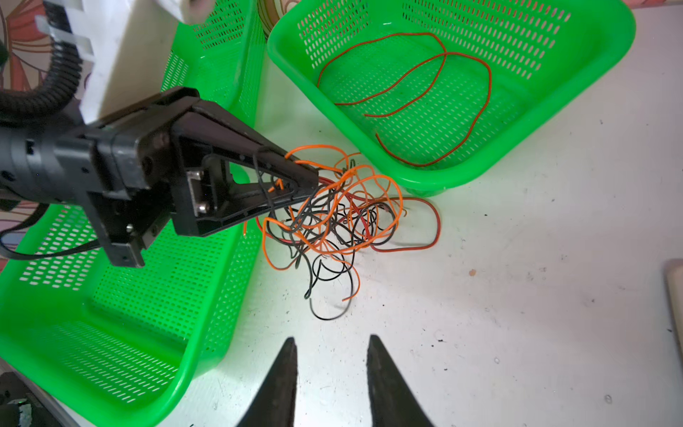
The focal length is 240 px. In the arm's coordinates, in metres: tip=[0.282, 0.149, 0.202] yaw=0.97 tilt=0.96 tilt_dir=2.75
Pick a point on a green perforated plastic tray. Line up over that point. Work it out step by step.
Green perforated plastic tray: pixel (112, 335)
Going straight down, the gripper lands at: (375, 342)
Gap right in the picture ≈ -0.367 m
Gap up in the picture ≈ 0.010 m
Picture right, in the arm's axes = (cos(yaw), sin(yaw)) = (cos(0.97), sin(0.97)) = (0.565, 0.825)
Picture up, in the arm's axes = (-sin(yaw), cos(yaw)) = (-0.825, 0.565)
Move = gap right × picture right + gap up × picture up = -0.367 × (0.565, 0.825) + 0.010 × (-0.825, 0.565) = (-0.216, -0.297) m
Goal = tip + move = (0.282, 0.149) + (-0.216, -0.297) = (0.066, -0.148) m
Distance to move = √((-0.216)² + (-0.297)²) = 0.367 m
Already lined up (within 0.02 m)? 0.367 ≥ 0.02, so no
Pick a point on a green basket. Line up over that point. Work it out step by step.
Green basket: pixel (549, 46)
Going straight down, the gripper lands at: (375, 342)
Gap right in the picture ≈ 0.230 m
Gap up in the picture ≈ 0.279 m
Picture right, in the arm's axes = (cos(yaw), sin(yaw)) = (cos(0.97), sin(0.97)) = (0.565, 0.825)
Picture up, in the arm's axes = (-sin(yaw), cos(yaw)) = (-0.825, 0.565)
Move = gap right × picture right + gap up × picture up = 0.230 × (0.565, 0.825) + 0.279 × (-0.825, 0.565) = (-0.100, 0.347) m
Goal = tip + move = (0.282, 0.149) + (-0.100, 0.347) = (0.182, 0.496) m
Distance to move = √((-0.100)² + 0.347²) = 0.361 m
Already lined up (within 0.02 m)? 0.361 ≥ 0.02, so no
